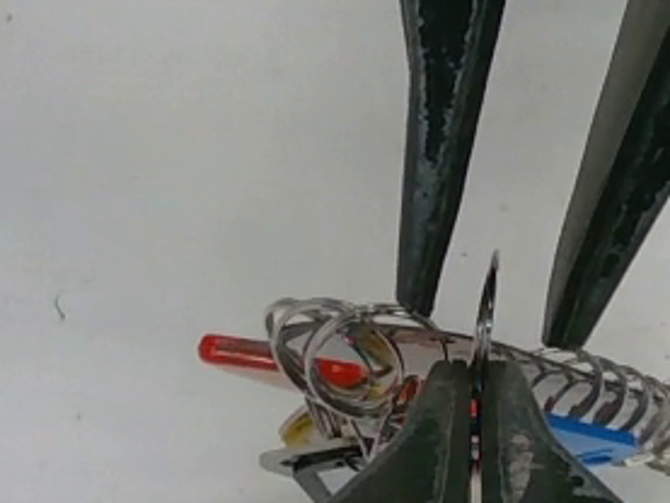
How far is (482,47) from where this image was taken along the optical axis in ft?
0.333

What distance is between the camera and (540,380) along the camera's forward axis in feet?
0.509

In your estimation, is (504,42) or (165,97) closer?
(504,42)

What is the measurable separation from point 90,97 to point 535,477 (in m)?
0.299

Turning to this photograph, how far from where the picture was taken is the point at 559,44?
12.75 inches

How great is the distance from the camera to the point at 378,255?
1.019 feet

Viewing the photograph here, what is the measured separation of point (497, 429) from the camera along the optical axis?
108 mm

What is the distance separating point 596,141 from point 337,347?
0.059m

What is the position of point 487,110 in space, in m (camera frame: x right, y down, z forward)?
(0.053, -0.049, 0.321)

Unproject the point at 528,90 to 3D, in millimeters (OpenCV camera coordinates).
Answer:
(67, -56, 320)

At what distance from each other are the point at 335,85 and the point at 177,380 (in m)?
0.115

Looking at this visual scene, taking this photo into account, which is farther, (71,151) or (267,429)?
(71,151)

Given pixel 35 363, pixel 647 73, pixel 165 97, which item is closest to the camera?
pixel 647 73

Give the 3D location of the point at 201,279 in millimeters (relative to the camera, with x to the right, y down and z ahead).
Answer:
(-43, 9, 323)

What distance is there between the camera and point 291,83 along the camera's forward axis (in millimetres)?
343

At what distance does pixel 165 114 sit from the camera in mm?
351

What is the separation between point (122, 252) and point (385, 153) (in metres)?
0.095

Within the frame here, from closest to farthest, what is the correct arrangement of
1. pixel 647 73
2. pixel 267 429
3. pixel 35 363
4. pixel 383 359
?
pixel 647 73 < pixel 383 359 < pixel 267 429 < pixel 35 363

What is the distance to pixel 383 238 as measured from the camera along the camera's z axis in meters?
0.312

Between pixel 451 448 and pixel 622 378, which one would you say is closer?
pixel 451 448

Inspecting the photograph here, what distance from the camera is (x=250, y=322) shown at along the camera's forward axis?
0.312m

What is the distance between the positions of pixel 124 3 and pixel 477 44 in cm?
29.7

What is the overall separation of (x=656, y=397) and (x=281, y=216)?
0.567 feet
